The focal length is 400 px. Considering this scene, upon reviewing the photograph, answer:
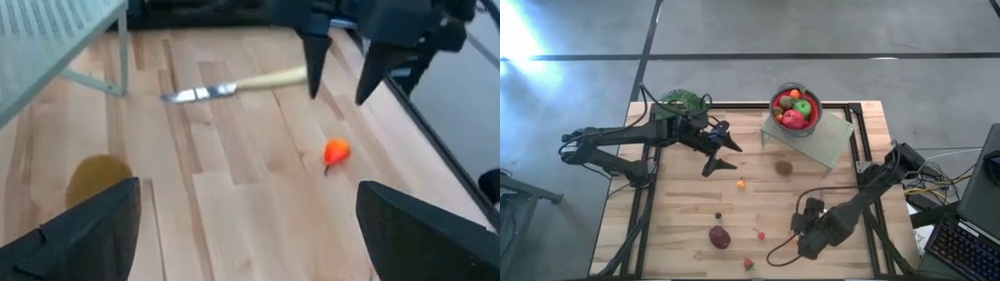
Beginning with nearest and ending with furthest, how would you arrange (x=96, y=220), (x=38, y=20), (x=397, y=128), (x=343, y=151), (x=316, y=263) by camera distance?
1. (x=96, y=220)
2. (x=38, y=20)
3. (x=316, y=263)
4. (x=343, y=151)
5. (x=397, y=128)

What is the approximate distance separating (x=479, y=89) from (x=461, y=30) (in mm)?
1990

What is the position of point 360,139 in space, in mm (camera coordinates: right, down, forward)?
(138, -2, 518)

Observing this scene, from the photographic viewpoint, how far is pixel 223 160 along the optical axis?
45.5cm

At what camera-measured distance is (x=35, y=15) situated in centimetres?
35.2

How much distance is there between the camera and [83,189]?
0.35 m

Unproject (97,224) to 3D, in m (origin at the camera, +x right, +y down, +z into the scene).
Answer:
(-0.030, 0.016, 0.075)

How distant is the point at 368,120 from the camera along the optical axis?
1.785ft

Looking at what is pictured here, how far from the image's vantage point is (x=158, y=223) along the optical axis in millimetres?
388

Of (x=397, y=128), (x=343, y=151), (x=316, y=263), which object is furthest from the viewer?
(x=397, y=128)

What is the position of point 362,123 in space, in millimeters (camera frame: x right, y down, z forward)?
(146, -23, 540)

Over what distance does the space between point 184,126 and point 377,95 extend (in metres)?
0.29

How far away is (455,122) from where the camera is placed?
1.89 meters

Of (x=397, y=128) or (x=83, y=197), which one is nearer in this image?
(x=83, y=197)

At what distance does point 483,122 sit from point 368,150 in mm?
1705

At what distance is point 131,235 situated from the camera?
0.10m

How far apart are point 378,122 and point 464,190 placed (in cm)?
12.9

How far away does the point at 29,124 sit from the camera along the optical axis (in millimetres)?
436

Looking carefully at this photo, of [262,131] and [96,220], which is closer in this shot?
[96,220]

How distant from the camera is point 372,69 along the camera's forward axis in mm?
403

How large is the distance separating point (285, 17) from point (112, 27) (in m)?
0.33

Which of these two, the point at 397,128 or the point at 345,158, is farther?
the point at 397,128

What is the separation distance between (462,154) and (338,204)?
1.53m
